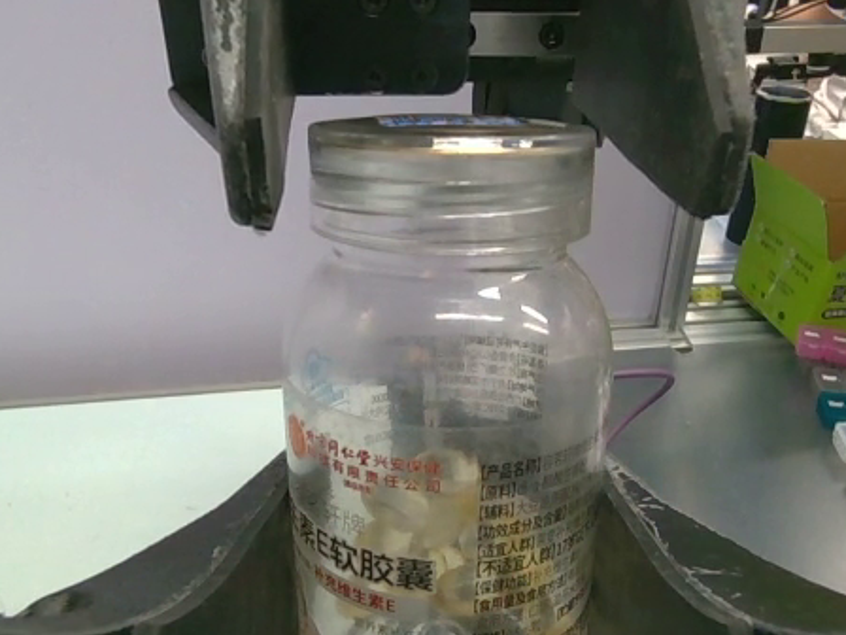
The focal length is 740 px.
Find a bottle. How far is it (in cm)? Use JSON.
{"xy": [448, 343], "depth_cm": 10.2}
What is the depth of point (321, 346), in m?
0.11
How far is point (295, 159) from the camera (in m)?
0.72
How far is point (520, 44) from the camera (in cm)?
17.9
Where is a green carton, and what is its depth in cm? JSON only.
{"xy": [843, 191], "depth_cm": 91.8}
